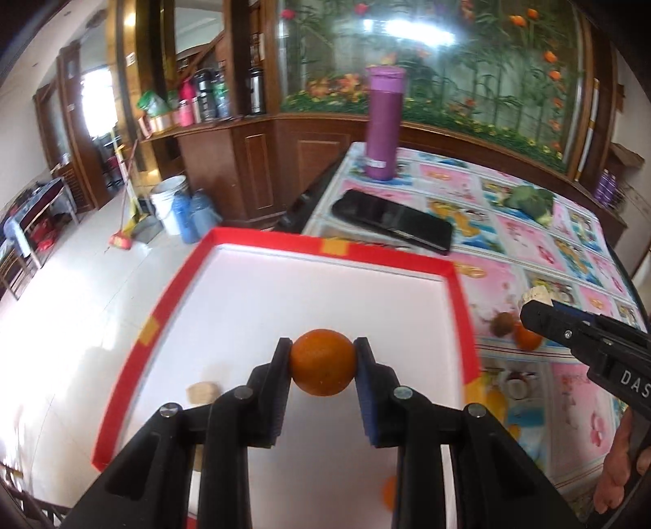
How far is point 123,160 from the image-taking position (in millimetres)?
1338

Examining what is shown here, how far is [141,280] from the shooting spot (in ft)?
4.261

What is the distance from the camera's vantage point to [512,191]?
0.380 m

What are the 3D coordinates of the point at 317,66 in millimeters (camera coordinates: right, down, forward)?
(-22, -1107, 941)

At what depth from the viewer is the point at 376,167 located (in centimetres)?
41.7

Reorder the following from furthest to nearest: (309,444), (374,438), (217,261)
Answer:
(217,261), (309,444), (374,438)

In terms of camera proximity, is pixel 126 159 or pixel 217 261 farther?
pixel 126 159

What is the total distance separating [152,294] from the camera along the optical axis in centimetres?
122.5

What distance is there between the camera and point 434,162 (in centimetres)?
48.1

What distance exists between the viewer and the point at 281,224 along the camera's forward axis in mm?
325

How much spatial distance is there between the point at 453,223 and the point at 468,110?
1.106 meters

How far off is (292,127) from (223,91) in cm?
54.1

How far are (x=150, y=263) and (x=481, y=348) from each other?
1796 mm

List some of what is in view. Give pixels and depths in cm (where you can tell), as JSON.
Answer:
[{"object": "red-rimmed box", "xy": [462, 309], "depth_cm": 19.4}, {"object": "tan chunk", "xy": [202, 393], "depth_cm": 14.2}, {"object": "block", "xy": [537, 294]}, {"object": "orange", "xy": [322, 362], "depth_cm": 10.1}]

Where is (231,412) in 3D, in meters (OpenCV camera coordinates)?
(-0.027, 0.040, 0.065)

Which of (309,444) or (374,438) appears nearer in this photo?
(374,438)

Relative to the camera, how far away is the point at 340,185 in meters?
0.389

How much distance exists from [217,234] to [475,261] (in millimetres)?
311
